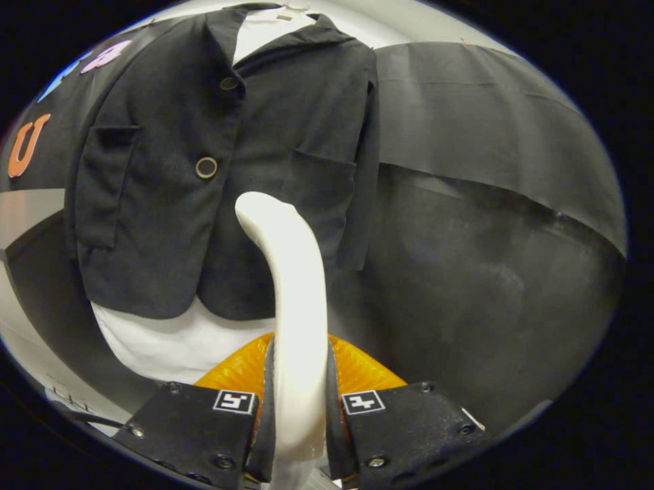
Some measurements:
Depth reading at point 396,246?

About 549 mm

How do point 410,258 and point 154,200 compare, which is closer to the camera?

Point 154,200

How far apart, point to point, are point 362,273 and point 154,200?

About 567 mm

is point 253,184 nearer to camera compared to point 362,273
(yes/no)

Yes

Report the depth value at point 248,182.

About 174 mm

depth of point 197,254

About 171 mm

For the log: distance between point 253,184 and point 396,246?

About 449 mm

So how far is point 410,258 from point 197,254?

About 479 mm

